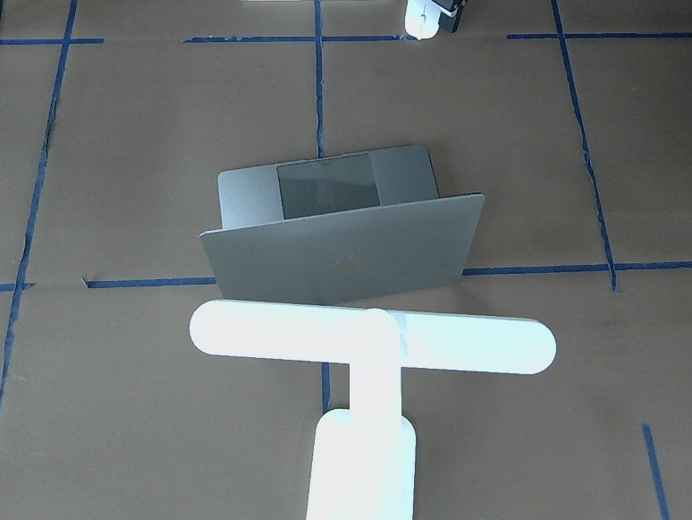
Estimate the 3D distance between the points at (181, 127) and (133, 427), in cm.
42.2
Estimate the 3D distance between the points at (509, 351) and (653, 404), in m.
0.436
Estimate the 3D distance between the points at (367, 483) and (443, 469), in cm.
36.7
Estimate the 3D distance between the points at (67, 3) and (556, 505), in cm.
102.5
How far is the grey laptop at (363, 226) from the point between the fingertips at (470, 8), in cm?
27.6
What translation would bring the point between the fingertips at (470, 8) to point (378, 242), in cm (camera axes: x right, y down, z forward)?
-10.4, 26.5, -0.1
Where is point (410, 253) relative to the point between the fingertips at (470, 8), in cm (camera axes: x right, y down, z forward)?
-6.5, 28.0, 3.8
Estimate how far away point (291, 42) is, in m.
0.992
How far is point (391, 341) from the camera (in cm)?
45.8
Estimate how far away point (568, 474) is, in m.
0.750
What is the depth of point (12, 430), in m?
0.743
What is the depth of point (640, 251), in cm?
87.5
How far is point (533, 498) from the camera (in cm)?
73.5
